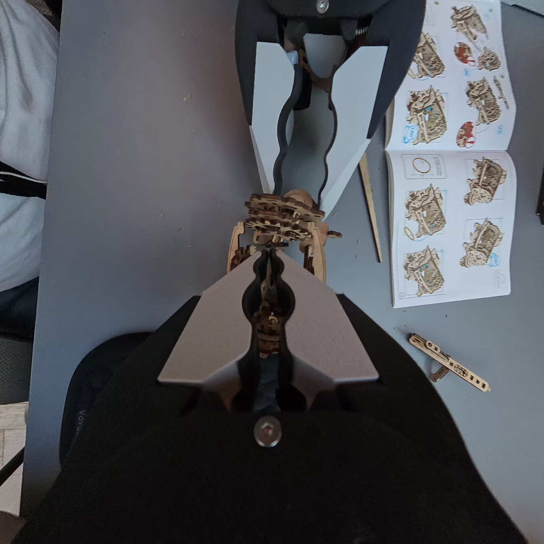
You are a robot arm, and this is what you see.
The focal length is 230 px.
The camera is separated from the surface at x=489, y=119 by 225 millimeters.
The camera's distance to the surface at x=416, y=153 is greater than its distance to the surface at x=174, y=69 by 38 millimeters.
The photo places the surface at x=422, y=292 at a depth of 228 millimeters.
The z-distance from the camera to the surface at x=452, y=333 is 237 millimeters.
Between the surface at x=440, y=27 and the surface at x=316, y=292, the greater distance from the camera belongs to the surface at x=440, y=27.
